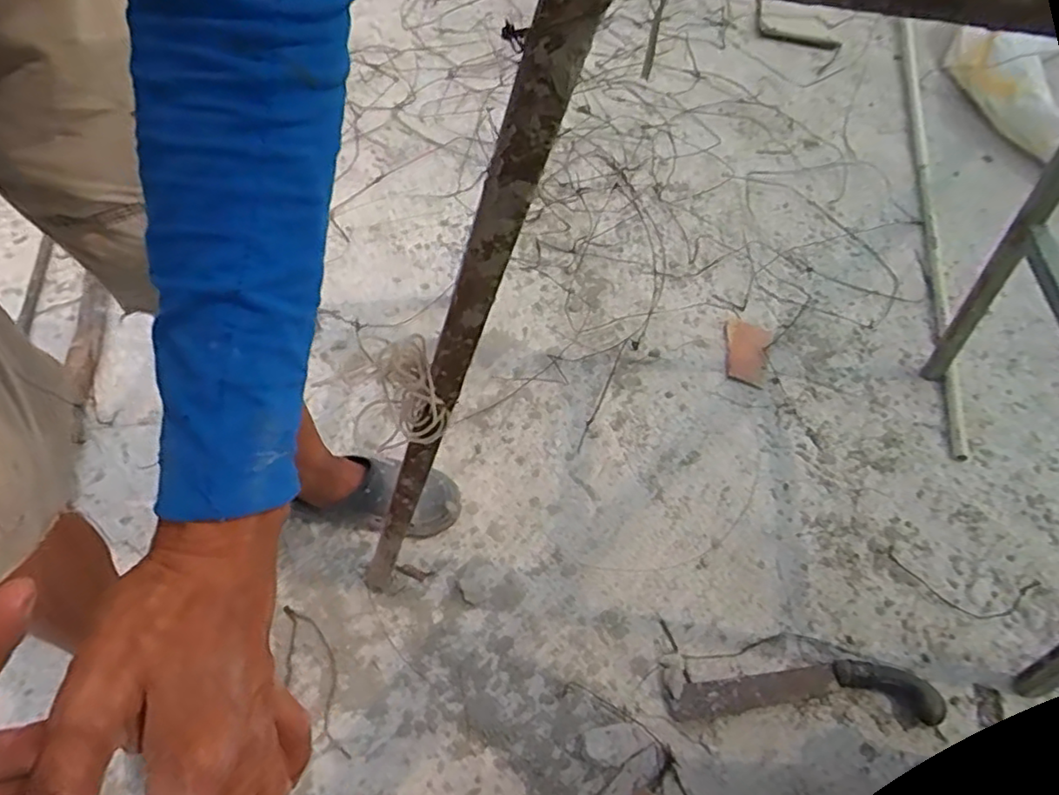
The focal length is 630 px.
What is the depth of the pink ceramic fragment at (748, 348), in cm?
120.7
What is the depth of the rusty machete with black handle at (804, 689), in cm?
83.9
